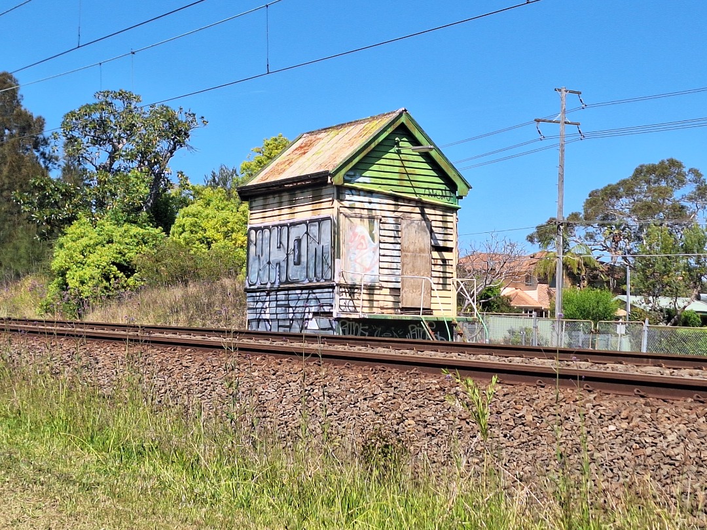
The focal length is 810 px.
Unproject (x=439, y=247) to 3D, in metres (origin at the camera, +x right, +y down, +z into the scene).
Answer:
(2.44, -0.51, 23.14)

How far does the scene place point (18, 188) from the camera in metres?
63.4

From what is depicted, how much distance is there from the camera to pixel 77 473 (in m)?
7.08

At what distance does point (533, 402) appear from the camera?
23.3 feet

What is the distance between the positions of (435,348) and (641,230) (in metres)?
57.2

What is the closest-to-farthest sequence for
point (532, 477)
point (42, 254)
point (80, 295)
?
1. point (532, 477)
2. point (80, 295)
3. point (42, 254)

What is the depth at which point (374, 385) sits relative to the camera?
8.52 metres

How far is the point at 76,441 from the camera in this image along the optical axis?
8375 mm

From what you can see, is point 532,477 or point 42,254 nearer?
point 532,477

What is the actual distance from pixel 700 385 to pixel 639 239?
63294 millimetres

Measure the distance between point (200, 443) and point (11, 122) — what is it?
68.1m

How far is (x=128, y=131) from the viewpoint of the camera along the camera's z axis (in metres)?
46.8

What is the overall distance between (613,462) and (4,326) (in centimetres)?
1143

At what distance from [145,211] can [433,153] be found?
21885 mm

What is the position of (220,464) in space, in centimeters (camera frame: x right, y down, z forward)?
(-119, 179, 730)

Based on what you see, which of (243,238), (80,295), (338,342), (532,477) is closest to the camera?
(532,477)

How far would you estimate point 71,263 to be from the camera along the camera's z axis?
33469 millimetres

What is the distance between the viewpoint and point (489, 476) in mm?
6449

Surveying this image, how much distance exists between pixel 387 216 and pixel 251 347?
12.5 m

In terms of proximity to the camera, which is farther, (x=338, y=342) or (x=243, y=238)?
(x=243, y=238)

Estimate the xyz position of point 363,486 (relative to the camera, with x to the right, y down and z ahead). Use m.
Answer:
(0.08, 1.77, 6.50)

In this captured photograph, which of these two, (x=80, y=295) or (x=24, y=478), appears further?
(x=80, y=295)

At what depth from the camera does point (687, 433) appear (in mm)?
6113
